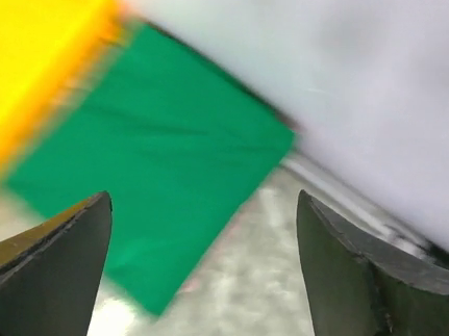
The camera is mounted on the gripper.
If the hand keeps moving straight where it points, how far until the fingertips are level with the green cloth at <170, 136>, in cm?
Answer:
Close to 19.9 cm.
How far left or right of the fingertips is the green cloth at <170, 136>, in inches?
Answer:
About 1.7 in left, I think.
